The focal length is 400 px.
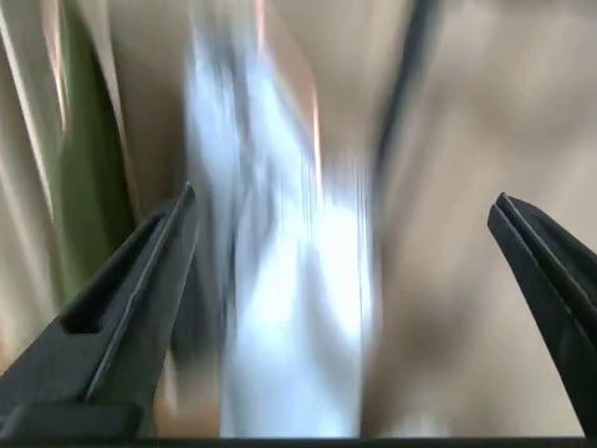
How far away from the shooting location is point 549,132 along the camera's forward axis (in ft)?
1.48

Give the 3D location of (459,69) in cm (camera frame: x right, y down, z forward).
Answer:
(17.4, -16.7, 42.8)

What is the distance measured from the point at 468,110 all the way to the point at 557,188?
0.532ft

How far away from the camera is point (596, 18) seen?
1.214 feet

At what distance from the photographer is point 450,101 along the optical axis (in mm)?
453

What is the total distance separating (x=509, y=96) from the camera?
43.5cm

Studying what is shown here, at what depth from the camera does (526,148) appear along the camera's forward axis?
468 millimetres

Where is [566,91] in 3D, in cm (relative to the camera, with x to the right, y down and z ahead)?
(28.8, -14.3, 41.9)

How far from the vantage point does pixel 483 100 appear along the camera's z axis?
44.5 centimetres

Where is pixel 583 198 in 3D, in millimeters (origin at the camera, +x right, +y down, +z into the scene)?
(363, -32, 495)

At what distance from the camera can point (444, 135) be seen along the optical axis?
0.48 meters

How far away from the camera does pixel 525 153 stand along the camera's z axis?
473mm

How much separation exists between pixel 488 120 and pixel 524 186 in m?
0.11

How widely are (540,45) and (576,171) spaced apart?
0.17m

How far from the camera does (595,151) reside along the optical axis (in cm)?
45.5
